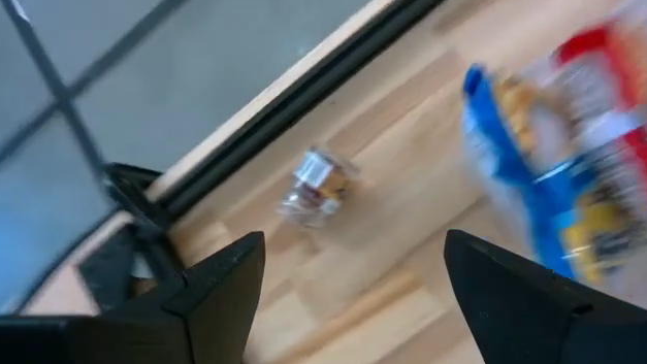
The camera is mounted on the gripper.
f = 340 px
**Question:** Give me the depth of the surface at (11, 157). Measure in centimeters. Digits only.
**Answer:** 141.1

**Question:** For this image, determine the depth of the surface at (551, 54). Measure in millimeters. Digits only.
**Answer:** 237

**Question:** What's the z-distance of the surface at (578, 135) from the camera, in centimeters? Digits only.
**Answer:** 15.1

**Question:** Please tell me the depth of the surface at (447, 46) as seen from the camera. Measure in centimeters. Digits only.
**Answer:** 25.5

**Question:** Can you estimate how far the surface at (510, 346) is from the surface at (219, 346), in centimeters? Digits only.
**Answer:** 6.5

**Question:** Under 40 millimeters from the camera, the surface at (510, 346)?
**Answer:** No

